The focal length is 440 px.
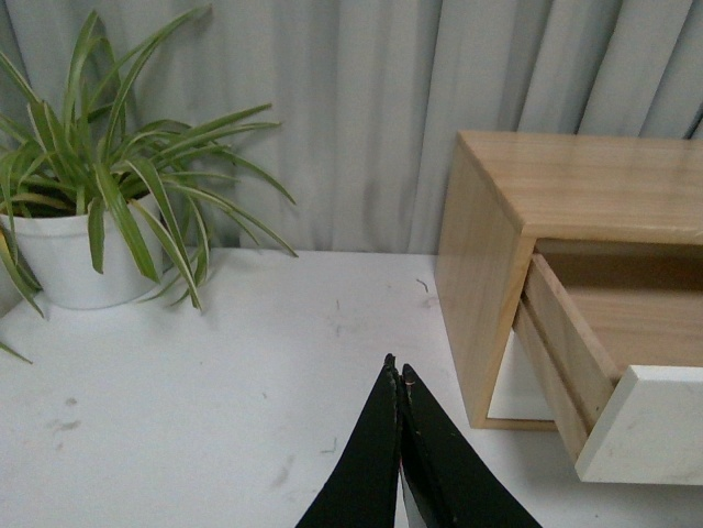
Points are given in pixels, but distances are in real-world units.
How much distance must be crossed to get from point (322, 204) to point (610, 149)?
1.209 feet

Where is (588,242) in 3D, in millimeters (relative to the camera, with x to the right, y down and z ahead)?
(242, -29, 445)

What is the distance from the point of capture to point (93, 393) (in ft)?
1.395

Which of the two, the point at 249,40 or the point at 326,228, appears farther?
the point at 326,228

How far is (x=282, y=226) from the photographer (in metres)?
0.664

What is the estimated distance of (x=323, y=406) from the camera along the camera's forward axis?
42.3 cm

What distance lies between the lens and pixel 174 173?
51.5 centimetres

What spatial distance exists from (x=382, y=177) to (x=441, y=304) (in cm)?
19.2

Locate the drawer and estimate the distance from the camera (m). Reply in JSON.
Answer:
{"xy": [648, 429], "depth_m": 0.206}

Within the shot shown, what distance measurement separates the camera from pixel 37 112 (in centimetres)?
41.3

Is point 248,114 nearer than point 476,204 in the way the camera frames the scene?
No

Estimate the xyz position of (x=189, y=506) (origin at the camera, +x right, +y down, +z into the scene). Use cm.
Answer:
(-12.5, 18.2, 33.5)

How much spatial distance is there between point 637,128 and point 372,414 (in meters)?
0.609

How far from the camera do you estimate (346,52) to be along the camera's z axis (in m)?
0.517

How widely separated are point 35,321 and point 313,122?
0.416 m

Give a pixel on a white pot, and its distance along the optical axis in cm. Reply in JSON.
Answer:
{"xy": [65, 257], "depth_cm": 47.9}

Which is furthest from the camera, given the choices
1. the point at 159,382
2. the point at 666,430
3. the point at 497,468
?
the point at 159,382

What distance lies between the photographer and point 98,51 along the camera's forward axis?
52.7cm

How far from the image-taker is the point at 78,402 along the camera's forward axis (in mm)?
415
